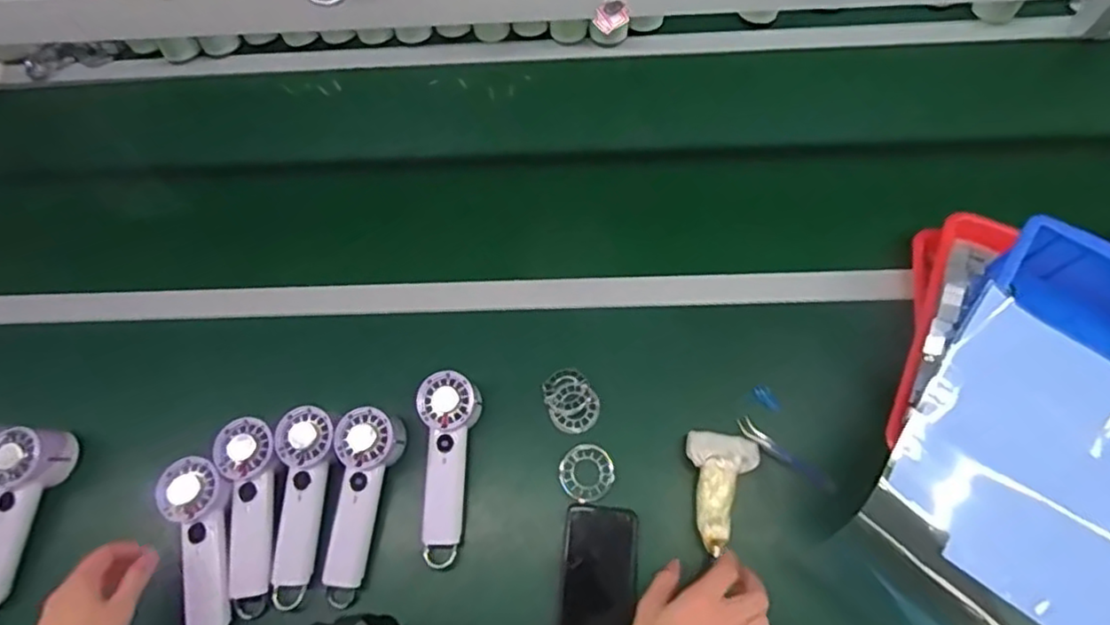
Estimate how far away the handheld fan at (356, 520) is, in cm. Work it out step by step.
Opposite edges: (384, 412), (327, 600)
True size: about 21.5 cm
Size in pixels = sqrt((384 - 327)^2 + (600 - 412)^2) = 196 px
Focal length: about 620 px
Distance = focal length * true size / size in pixels = 620 * 21.5 / 196 = 68.0 cm
